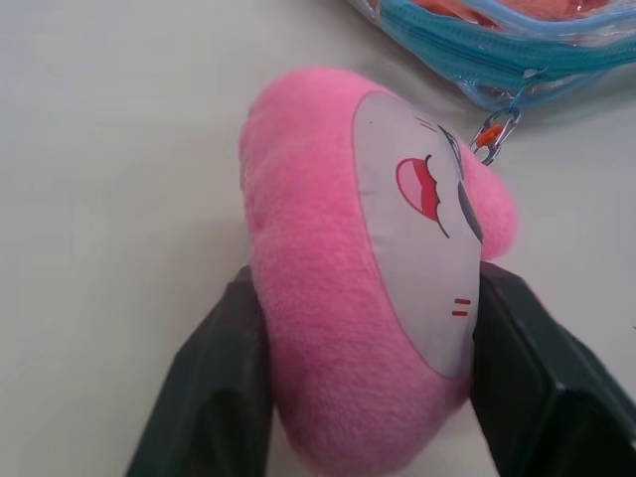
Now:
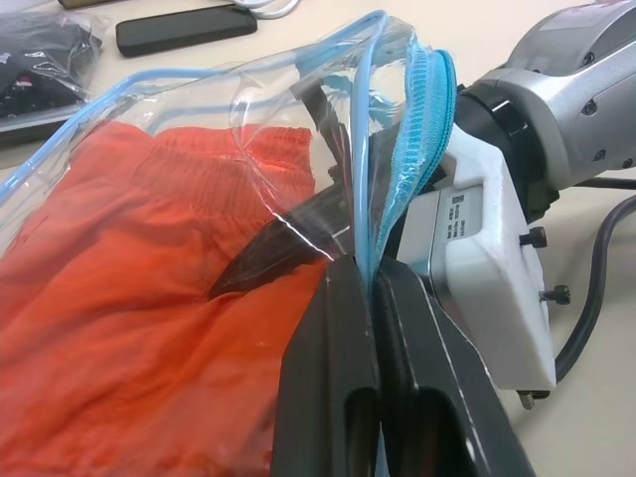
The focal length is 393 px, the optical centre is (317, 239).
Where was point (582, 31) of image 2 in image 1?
out of view
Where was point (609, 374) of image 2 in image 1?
out of view
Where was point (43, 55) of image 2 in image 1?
out of view
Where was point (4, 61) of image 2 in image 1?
out of view
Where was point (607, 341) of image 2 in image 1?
out of view
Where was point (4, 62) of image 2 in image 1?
out of view
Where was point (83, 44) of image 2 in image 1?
out of view
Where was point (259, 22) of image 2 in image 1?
out of view
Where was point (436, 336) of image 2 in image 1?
on the gripper
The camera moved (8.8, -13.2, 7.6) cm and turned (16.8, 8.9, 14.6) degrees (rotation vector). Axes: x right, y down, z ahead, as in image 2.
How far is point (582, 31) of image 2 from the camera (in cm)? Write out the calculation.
In image 1: out of view, so can't triangulate
Depth by eye ≈ 14.5 cm
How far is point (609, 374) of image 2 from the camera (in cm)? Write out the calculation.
In image 1: out of view, so can't triangulate
Depth by eye ≈ 17.1 cm
